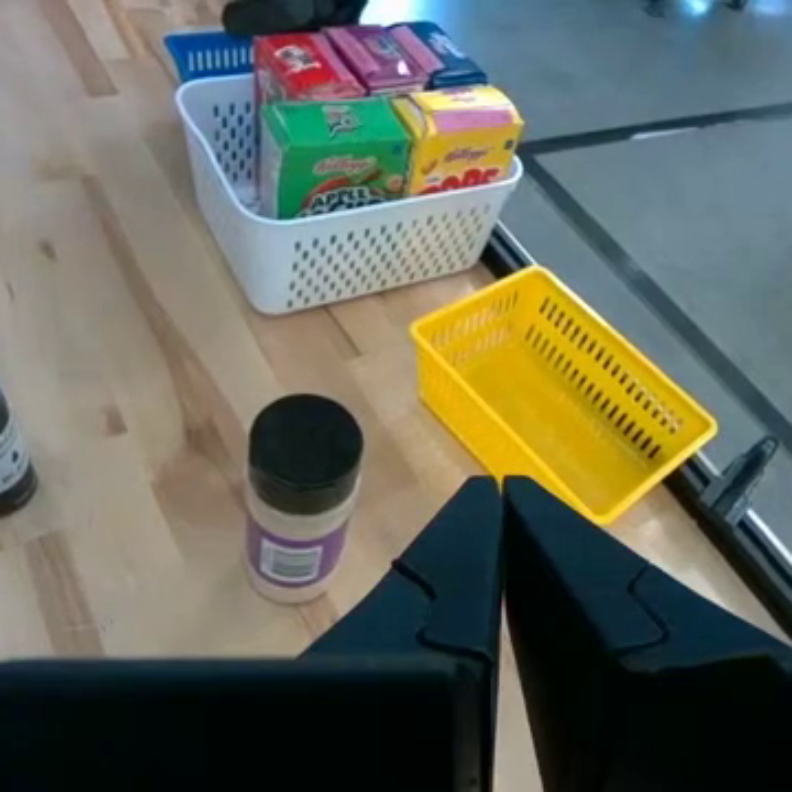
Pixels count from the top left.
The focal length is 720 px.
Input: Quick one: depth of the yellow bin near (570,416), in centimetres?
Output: Around 45.5cm.
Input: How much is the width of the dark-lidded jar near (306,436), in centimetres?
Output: 4.2cm wide.
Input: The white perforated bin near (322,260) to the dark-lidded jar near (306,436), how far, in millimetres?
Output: Roughly 174mm.
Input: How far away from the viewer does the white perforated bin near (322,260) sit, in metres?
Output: Its depth is about 0.425m.
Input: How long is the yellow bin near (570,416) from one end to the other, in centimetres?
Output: around 16.1cm
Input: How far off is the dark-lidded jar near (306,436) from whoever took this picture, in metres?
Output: Close to 0.281m.
